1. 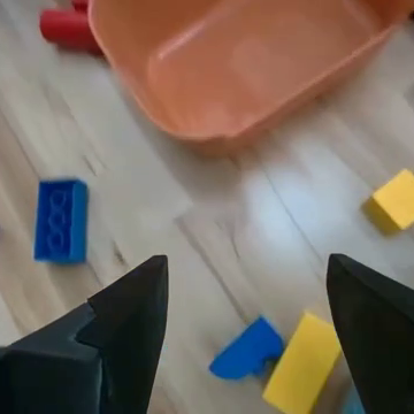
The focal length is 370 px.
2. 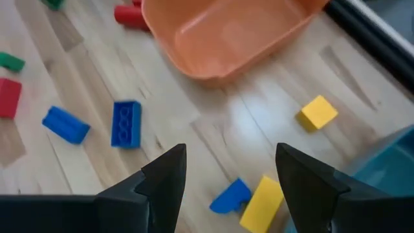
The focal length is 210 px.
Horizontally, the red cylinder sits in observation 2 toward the left.
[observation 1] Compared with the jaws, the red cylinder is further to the left in the image.
